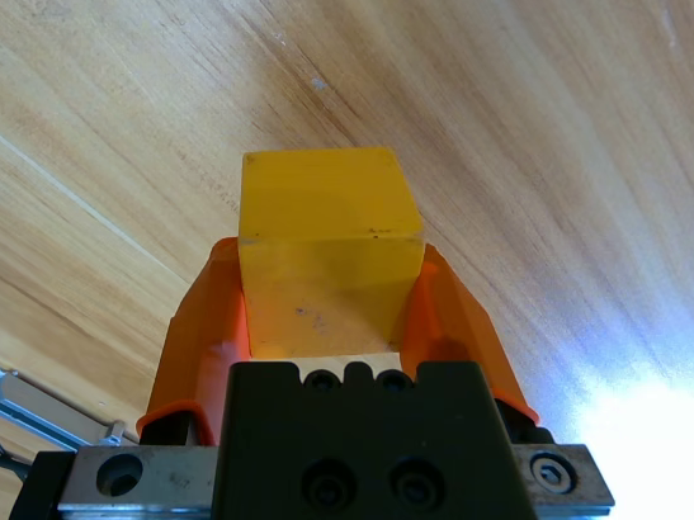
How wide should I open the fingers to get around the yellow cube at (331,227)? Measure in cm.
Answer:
About 4.1 cm.
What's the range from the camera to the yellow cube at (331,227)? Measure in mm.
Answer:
About 112 mm.
